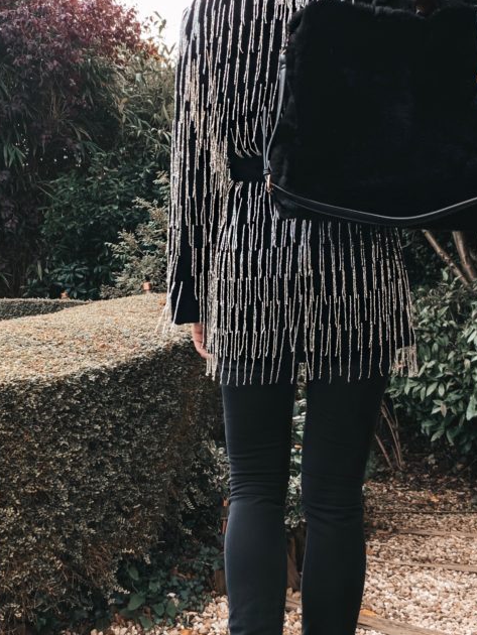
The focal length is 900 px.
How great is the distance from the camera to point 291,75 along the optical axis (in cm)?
143

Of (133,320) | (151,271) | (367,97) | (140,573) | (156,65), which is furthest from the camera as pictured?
(156,65)

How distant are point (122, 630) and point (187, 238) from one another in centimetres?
157

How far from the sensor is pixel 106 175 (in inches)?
314

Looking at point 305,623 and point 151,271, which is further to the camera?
point 151,271

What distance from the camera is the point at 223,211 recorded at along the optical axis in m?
1.64

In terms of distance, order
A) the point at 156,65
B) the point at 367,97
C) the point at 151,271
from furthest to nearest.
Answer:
the point at 156,65 > the point at 151,271 > the point at 367,97

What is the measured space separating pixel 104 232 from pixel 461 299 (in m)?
3.95

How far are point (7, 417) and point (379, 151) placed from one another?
1.35m

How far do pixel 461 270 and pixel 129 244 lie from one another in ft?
9.06

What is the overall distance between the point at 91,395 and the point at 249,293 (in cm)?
114

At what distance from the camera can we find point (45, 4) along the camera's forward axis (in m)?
8.35

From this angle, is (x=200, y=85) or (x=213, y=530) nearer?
(x=200, y=85)

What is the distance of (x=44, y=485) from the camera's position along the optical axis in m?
2.47

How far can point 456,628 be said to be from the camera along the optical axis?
292 cm

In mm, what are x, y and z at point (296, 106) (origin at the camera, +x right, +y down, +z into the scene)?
(93, -336, 1435)

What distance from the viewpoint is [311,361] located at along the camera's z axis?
158 centimetres

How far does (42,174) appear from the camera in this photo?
8.71 metres

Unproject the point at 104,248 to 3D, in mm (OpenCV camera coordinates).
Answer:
(-1160, -597, 7765)

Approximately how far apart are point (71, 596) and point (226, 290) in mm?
1441

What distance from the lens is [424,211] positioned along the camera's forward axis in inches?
56.9

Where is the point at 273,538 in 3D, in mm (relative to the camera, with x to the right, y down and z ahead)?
(64, 400, 1615)
